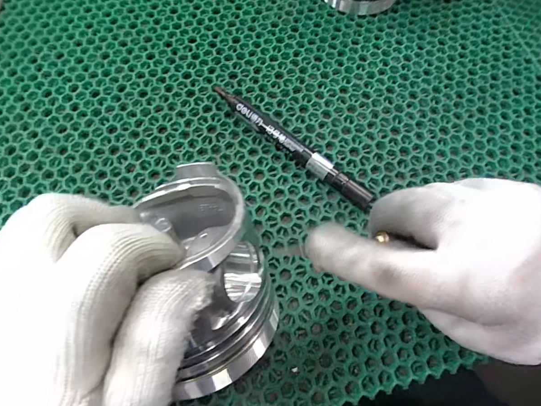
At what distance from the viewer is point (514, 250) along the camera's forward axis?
0.13 metres

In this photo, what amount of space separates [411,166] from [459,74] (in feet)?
0.37

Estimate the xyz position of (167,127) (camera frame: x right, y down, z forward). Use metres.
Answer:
(-0.089, -0.066, 0.278)

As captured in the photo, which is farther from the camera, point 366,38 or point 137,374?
point 366,38

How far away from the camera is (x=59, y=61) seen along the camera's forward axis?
0.30 m

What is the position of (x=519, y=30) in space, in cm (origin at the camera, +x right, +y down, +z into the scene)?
(25.1, -17.3, 30.6)

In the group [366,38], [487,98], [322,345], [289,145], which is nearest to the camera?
[322,345]

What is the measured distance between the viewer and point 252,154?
0.27 metres

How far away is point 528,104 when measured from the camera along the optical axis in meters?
0.28

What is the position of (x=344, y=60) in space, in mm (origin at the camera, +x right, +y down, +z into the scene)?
(71, -135, 298)

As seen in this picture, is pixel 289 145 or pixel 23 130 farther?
pixel 23 130

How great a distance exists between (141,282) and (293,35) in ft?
0.93

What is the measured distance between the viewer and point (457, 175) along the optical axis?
0.26 meters

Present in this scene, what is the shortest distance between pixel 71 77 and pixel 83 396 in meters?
0.29

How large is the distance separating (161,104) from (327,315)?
226 mm

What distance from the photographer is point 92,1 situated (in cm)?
32.6

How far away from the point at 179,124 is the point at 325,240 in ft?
0.61

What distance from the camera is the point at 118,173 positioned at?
0.870ft

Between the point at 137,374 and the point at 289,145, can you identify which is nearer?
the point at 137,374

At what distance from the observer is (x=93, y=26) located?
31.6 centimetres

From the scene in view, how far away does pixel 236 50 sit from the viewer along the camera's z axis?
30.5 centimetres

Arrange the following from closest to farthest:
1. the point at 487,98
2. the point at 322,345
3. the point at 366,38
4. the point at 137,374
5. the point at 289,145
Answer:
1. the point at 137,374
2. the point at 322,345
3. the point at 289,145
4. the point at 487,98
5. the point at 366,38

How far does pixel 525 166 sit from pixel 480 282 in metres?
0.20
